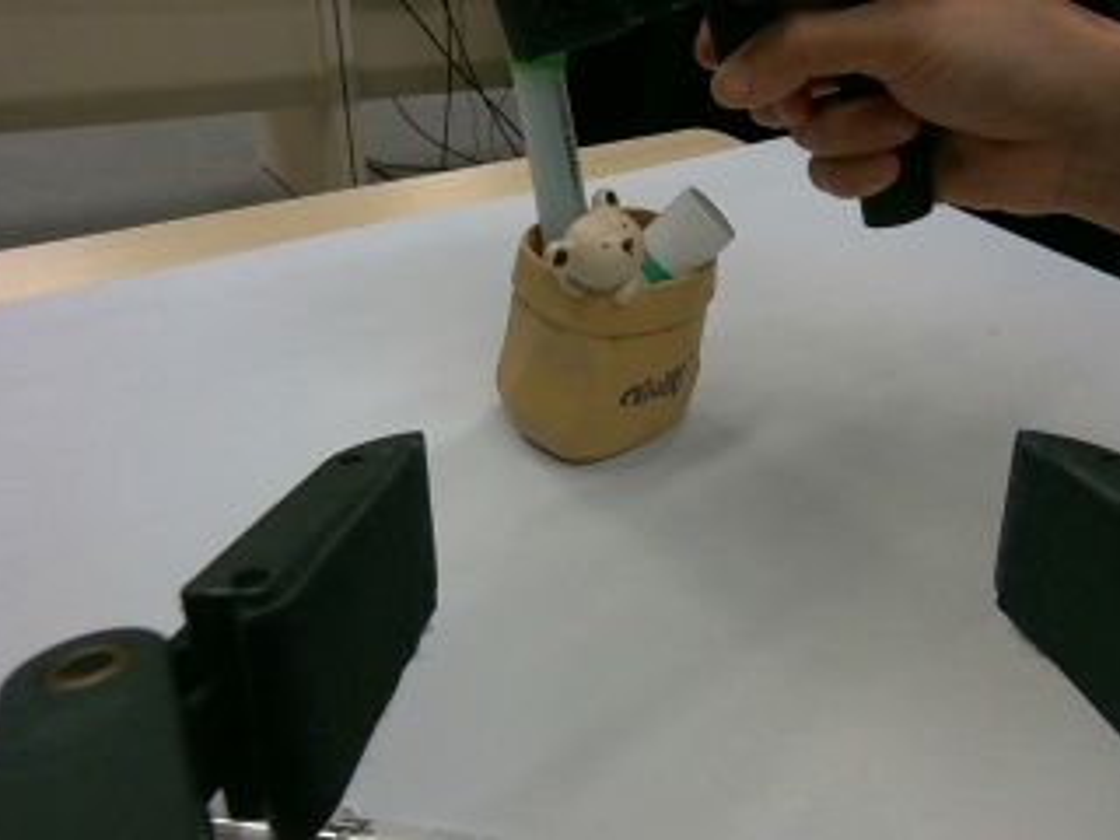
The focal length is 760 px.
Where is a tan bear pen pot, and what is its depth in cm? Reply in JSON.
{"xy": [600, 358], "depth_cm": 27.3}
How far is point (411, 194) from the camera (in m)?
0.527
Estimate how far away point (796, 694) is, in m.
0.235
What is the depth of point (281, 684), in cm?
6.3
